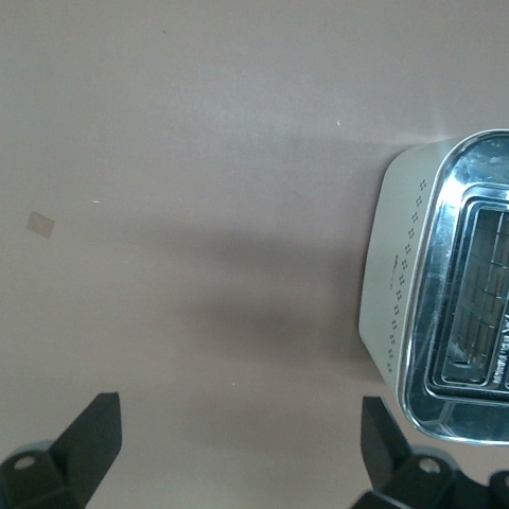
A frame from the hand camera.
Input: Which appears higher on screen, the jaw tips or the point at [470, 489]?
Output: The jaw tips are higher in the photo.
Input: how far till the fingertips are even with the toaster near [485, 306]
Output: Close to 16.8 cm.
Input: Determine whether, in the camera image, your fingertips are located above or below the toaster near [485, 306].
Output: The fingertips appear below the toaster near [485, 306] in the camera image.
